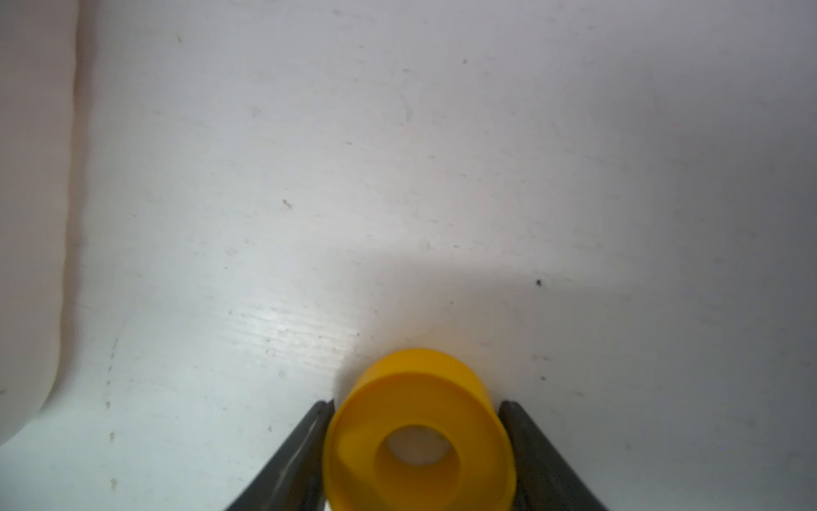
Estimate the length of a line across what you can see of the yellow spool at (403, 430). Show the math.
Physical size ≈ 4.6 cm
Opposite edges: (327, 430), (504, 430)
Apparent size = 504 - 327 = 177 px
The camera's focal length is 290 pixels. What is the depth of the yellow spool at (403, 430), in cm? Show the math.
Depth = focal length · physical size / apparent size = 290 · 4.6 / 177 = 7.5 cm
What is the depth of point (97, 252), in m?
0.103
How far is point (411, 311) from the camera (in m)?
0.097
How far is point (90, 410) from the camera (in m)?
0.109
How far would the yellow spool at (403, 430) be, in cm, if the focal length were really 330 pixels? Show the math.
Depth = focal length · physical size / apparent size = 330 · 4.6 / 177 = 8.6 cm
